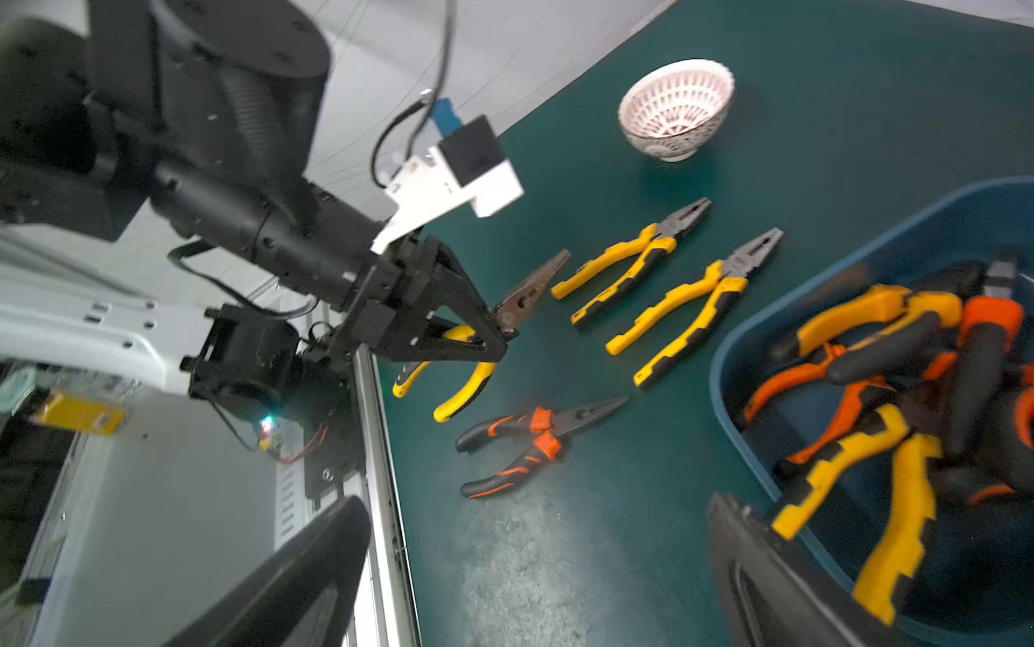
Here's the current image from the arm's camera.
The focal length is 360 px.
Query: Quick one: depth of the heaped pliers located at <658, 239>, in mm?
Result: around 364 millimetres
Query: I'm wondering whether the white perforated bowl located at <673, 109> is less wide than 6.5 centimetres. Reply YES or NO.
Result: NO
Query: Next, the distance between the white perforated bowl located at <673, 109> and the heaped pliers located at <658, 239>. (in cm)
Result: around 16.5 centimetres
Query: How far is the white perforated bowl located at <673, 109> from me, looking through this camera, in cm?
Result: around 42.0 centimetres
